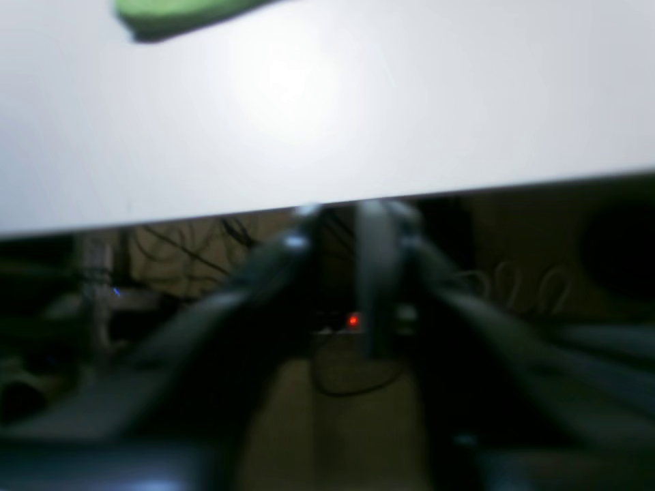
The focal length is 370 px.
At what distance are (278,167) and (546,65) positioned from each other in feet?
0.470

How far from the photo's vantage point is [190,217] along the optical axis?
0.190 meters

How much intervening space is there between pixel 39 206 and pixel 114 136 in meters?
0.053

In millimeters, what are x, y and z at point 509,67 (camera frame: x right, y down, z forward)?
(91, -89, 181)

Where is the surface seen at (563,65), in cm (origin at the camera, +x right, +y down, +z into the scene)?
(11.8, -9.0, 17.9)

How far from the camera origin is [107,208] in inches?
7.67

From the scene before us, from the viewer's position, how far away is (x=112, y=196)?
19.5 centimetres

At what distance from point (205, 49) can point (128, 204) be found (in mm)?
90

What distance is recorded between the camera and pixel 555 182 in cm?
17.6

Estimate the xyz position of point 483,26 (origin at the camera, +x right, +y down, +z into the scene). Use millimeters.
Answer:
(79, -111, 185)

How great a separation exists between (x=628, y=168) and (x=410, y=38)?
0.125 meters

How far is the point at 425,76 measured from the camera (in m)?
0.186

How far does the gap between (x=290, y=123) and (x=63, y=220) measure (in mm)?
127

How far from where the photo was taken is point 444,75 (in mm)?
185

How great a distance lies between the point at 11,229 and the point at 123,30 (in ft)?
0.392

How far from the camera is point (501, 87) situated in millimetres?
181

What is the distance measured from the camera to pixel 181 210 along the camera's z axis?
0.191 m

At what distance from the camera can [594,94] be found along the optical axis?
17.6 cm
